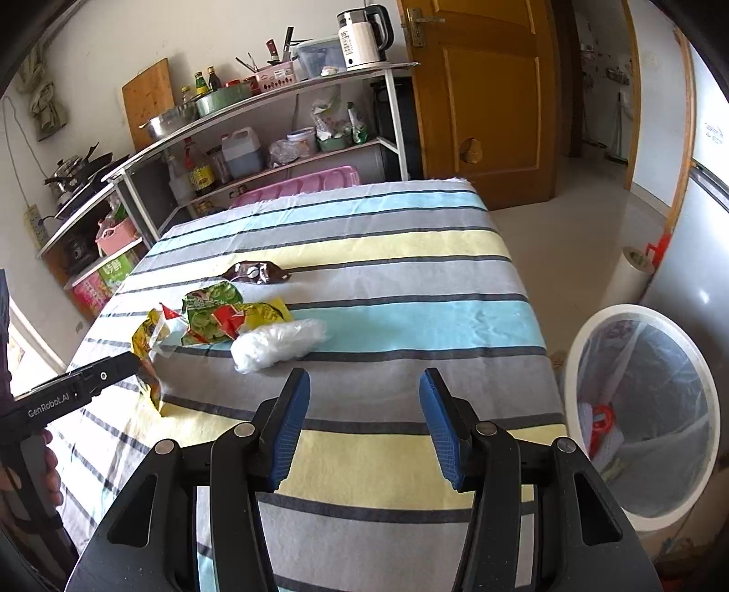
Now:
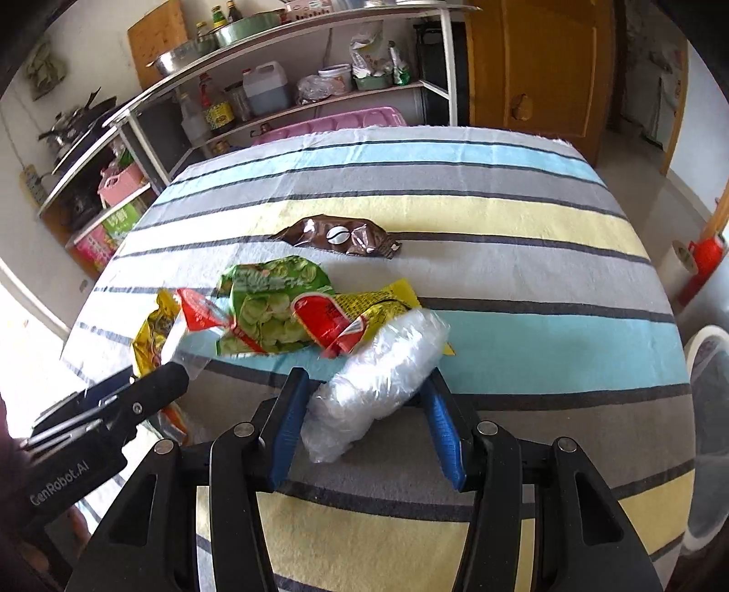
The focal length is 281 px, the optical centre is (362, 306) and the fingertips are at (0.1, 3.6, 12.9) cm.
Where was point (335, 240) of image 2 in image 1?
[251, 275]
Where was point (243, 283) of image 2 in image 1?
[191, 305]
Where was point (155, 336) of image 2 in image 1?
[146, 335]
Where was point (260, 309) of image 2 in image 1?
[203, 319]
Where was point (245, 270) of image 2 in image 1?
[193, 296]
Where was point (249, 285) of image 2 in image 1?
[195, 306]
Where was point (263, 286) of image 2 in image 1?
[202, 306]
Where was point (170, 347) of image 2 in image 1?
[152, 341]
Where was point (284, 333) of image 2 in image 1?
[217, 331]
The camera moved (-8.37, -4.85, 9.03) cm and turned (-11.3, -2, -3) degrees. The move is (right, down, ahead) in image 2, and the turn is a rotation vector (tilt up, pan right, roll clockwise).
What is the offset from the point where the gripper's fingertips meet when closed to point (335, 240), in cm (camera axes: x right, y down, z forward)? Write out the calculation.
In image 1: (251, 275)
Lens distortion: too large to triangulate
Depth: about 17.0 cm
Right of the camera = (x - centre x) * depth / focal length = (335 - 362) * 17.0 / 281 = -1.6 cm
Down from the camera = (y - centre y) * depth / focal length = (240 - 306) * 17.0 / 281 = -4.0 cm
From the fingertips = (right, down, depth) - fingertips = (-1.6, -4.0, 17.0) - (0.1, 3.6, 12.9) = (-1.7, -7.6, 4.1) cm
If I closed now, would that point be between the fingertips? no
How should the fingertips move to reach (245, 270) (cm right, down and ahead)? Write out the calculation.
In image 1: (193, 296)
Lens distortion: too large to triangulate
Depth: about 12.4 cm
Right of the camera: about -5.5 cm
Down from the camera: about -1.7 cm
From the fingertips = (right, down, depth) - fingertips = (-5.5, -1.7, 12.4) - (0.1, 3.6, 12.9) = (-5.6, -5.3, -0.5) cm
If I closed now, would that point be between the fingertips? no
